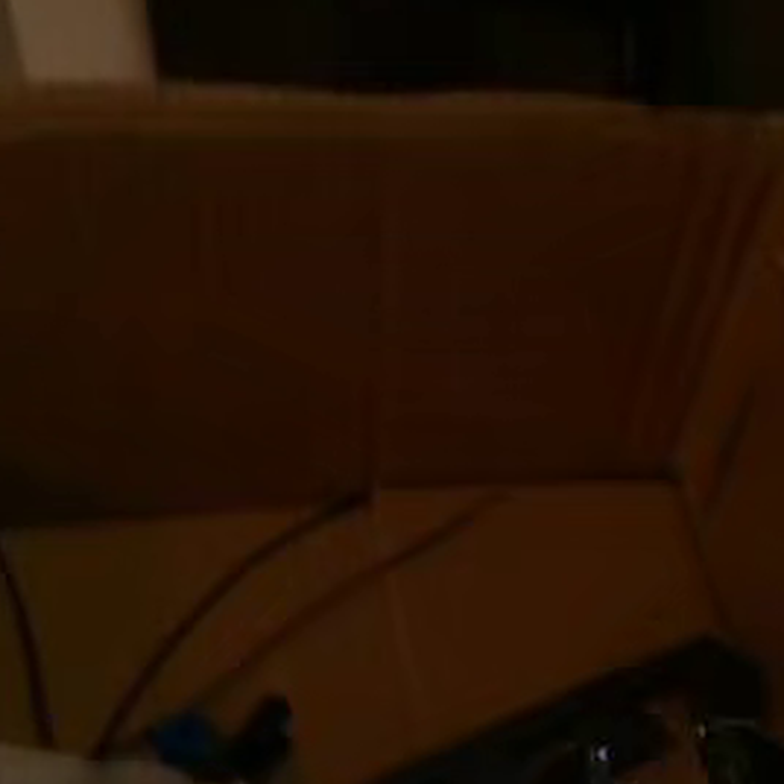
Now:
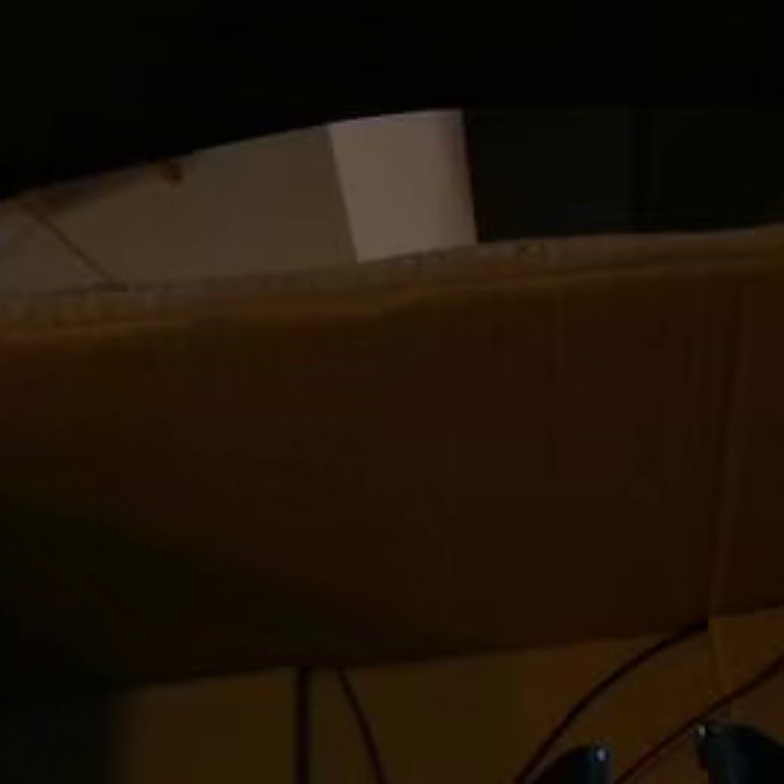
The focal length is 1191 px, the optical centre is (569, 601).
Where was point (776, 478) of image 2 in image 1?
[428, 352]
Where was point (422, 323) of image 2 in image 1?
[57, 157]
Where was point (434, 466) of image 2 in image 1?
[77, 312]
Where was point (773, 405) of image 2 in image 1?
[421, 277]
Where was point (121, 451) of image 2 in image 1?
out of view
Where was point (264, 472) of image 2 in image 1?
out of view
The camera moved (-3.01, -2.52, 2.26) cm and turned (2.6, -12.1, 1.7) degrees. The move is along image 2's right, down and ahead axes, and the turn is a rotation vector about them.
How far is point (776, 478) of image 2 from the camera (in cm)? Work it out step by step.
Match in image 1: (428, 352)
Lens distortion: small
Corrected for the turn = (428, 352) rotated by (-2.6, 12.1, -1.7) degrees = (674, 409)
Parallax in x = 674 − 776 = -102 px
Pixels from centre = 674 − 569 = 105 px
Depth = (focal length × move right − pixels from centre × move ahead) ÷ parallax = (1191 × (-3.01) − 105 × 2.26) ÷ (-102) = (-3584.91 − 237.3) ÷ (-102) = -3822.21 ÷ (-102) = 37.5 cm
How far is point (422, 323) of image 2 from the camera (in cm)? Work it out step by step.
Match in image 1: (57, 157)
Lens distortion: small
Corrected for the turn = (57, 157) rotated by (-2.6, 12.1, -1.7) degrees = (328, 254)
Parallax in x = 328 − 422 = -94 px
Pixels from centre = 328 − 569 = -241 px
Depth = (focal length × move right − pixels from centre × move ahead) ÷ parallax = (1191 × (-3.01) − (-241) × 2.26) ÷ (-94) = (-3584.91 − (-544.66)) ÷ (-94) = -3040.25 ÷ (-94) = 32.3 cm
